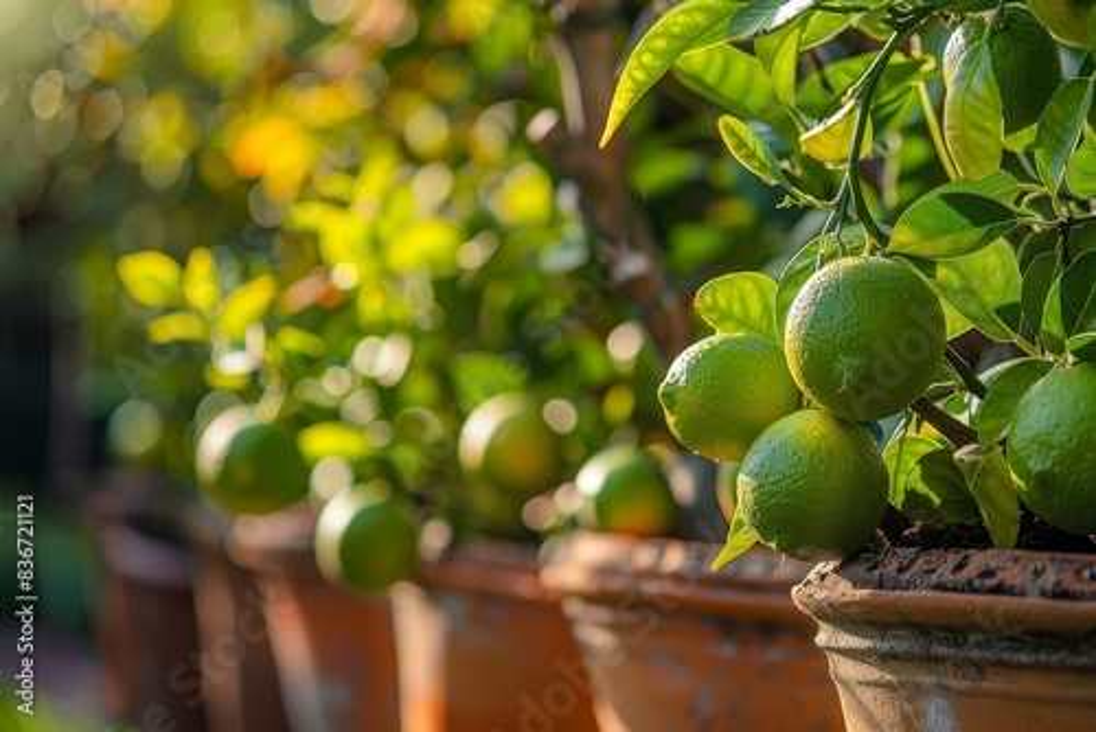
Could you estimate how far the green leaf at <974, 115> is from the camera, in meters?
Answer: about 0.840 metres
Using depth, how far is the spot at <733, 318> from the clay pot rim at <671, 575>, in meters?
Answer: about 0.259 metres
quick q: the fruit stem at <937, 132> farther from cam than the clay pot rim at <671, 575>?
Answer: nope
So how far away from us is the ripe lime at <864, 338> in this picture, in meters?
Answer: about 0.790 metres
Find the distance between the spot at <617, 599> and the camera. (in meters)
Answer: about 1.167 metres
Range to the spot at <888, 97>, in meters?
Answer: about 0.964 metres
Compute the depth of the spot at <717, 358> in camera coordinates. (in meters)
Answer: about 0.851 metres
